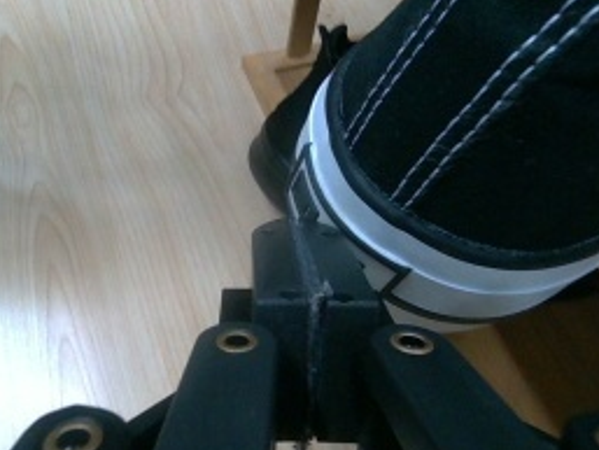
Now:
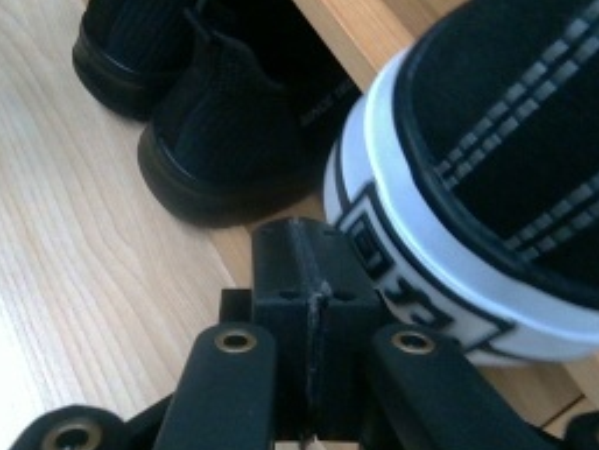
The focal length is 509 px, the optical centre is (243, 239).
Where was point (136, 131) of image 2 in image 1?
hidden
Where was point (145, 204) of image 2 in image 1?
hidden
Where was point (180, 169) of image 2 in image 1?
hidden
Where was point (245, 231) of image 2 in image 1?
hidden
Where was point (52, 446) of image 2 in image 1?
on the gripper
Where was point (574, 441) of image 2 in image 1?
on the gripper
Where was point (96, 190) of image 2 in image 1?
hidden
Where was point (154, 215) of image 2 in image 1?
hidden
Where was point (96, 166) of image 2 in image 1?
hidden
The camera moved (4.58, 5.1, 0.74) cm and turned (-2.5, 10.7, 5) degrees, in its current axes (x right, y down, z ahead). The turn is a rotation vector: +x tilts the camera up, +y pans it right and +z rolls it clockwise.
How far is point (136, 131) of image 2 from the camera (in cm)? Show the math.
Match in image 1: hidden, so can't triangulate
Depth by eye ≈ 34.5 cm
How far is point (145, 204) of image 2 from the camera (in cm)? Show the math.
Match in image 1: hidden, so can't triangulate
Depth by eye ≈ 32.2 cm
